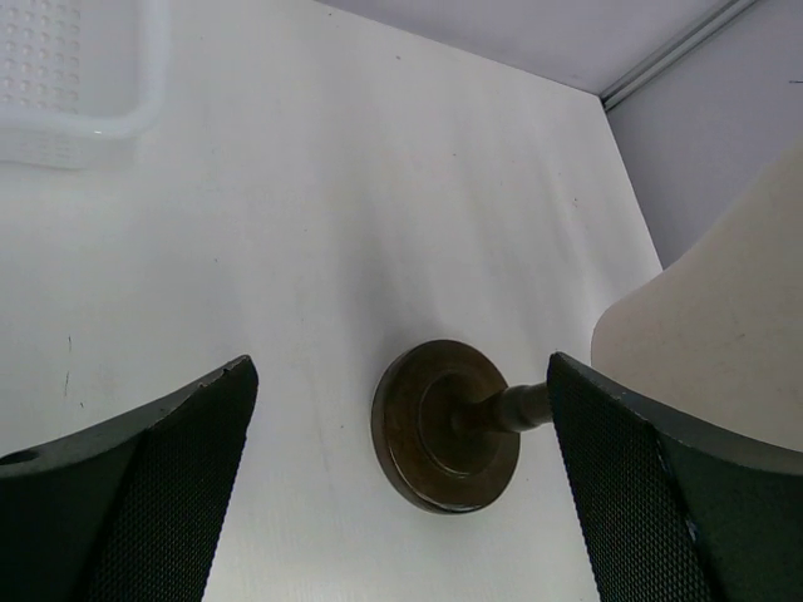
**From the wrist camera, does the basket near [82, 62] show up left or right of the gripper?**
Left

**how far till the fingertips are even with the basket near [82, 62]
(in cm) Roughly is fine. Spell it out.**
Thirty centimetres

